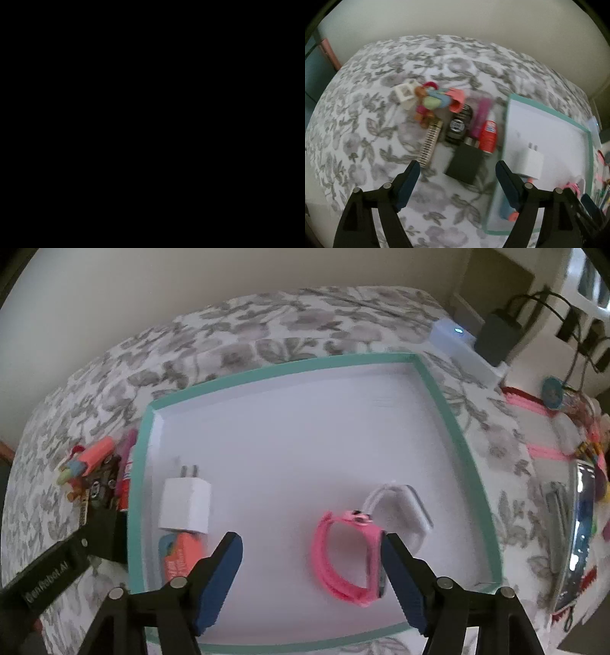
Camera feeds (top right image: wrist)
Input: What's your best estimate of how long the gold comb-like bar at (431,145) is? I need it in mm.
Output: around 81 millimetres
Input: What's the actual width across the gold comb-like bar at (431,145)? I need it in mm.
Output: around 19 millimetres
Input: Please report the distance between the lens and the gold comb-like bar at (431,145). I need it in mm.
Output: around 170 millimetres
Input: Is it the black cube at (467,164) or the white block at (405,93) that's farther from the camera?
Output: the white block
